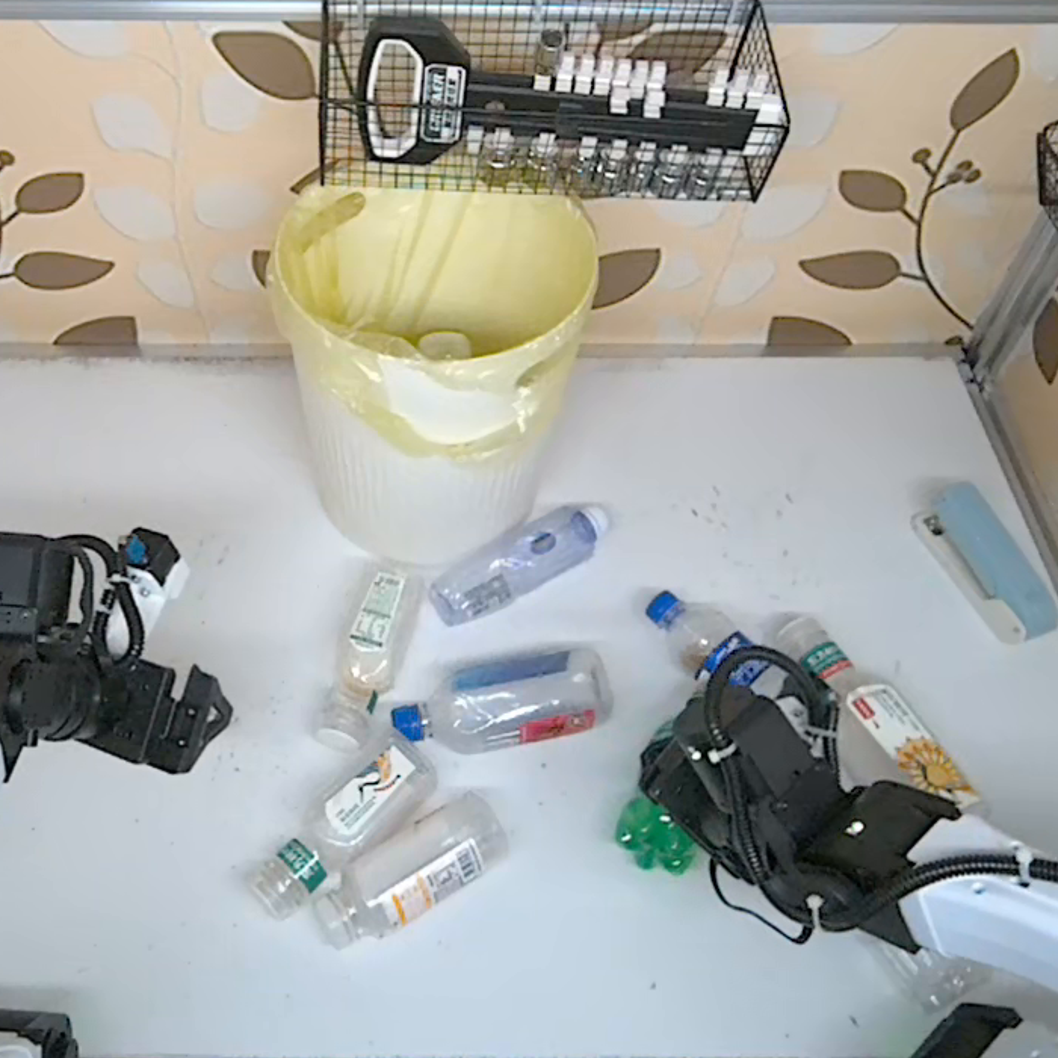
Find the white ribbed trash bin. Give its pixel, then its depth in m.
(417, 455), 0.880 m
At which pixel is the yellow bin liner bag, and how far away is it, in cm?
(449, 321), 108.3 cm
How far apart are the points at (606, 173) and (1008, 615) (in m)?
0.53
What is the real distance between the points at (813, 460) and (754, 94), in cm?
43.6
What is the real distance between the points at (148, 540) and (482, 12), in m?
0.52
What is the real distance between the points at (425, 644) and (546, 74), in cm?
49.2
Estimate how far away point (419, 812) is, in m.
0.88
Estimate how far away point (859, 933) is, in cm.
60.7
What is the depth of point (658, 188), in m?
0.90
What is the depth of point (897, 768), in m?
0.85
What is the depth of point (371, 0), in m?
0.92
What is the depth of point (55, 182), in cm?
109.4
